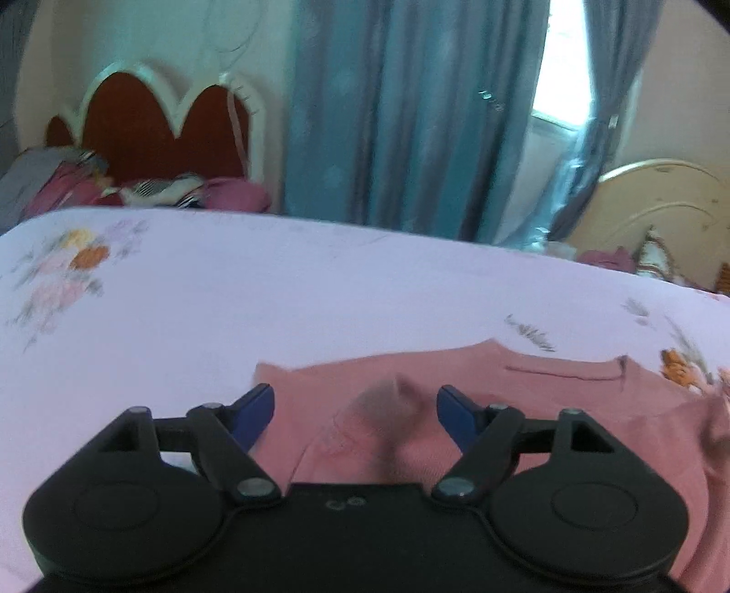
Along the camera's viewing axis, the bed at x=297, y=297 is 308 millimeters out.
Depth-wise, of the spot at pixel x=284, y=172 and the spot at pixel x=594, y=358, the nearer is the spot at pixel x=594, y=358.
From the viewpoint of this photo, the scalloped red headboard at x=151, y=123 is 1062 millimeters away.
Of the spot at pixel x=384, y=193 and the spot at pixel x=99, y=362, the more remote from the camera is the spot at pixel x=384, y=193.
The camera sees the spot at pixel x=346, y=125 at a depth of 1031 millimeters.
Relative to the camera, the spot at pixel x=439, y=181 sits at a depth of 1140 millimeters.
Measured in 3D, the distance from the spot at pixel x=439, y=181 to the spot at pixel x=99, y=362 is 1170 millimeters.
